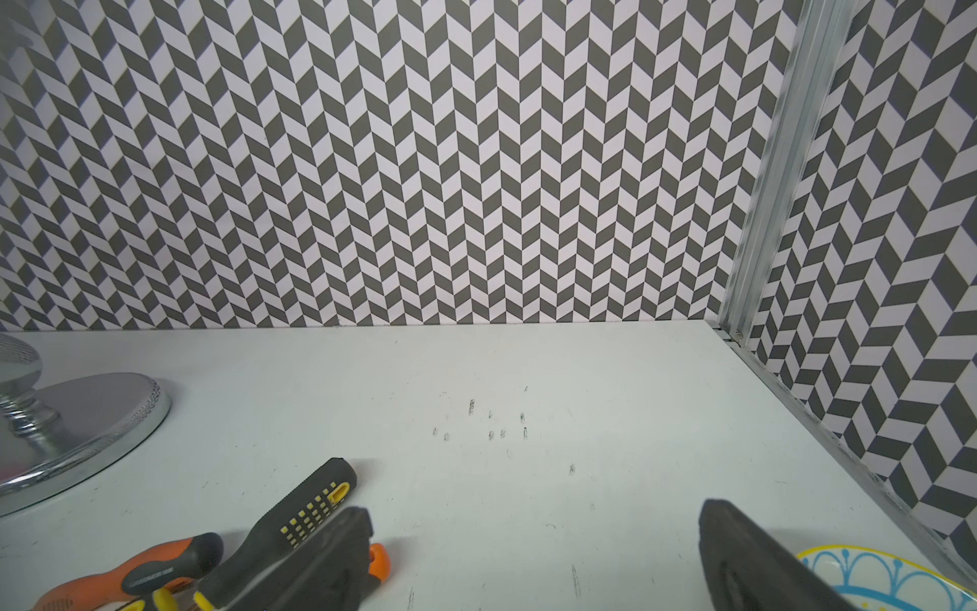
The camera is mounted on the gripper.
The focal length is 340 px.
Robot, how far are your fingertips from the screwdriver near (174, 563)? Roughly is fine. Answer: Approximately 24 cm
